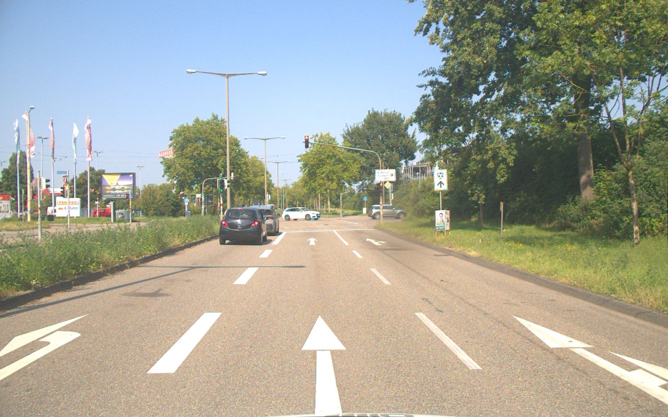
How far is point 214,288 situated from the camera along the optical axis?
10700mm

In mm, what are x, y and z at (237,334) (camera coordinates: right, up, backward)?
(-1237, -1498, -6829)

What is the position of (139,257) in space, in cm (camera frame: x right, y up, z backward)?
(-532, -133, -1492)

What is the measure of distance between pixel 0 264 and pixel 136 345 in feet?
12.2

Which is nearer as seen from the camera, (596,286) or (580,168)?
(596,286)

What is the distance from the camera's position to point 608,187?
74.1 ft

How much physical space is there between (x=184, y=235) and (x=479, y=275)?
37.2 ft

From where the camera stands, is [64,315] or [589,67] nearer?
[64,315]

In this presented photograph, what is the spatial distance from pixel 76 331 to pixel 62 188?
39.9 m

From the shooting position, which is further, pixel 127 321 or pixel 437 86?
pixel 437 86

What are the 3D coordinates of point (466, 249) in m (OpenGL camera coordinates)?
(4.01, -1.33, -17.72)

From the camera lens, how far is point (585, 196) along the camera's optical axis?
24339 mm

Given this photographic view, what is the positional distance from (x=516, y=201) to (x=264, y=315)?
86.0 ft

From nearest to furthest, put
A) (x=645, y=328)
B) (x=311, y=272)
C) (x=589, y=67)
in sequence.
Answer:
(x=645, y=328) < (x=311, y=272) < (x=589, y=67)

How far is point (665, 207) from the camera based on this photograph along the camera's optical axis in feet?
60.8

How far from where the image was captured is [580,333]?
7.00 m

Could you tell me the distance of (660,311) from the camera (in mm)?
7598

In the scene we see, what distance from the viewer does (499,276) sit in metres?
12.8

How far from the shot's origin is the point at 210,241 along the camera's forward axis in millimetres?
24749

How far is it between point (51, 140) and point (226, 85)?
3838 centimetres

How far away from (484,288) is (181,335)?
6226mm

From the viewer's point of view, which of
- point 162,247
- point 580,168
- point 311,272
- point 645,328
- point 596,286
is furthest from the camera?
point 580,168

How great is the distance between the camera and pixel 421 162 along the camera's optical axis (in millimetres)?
29159
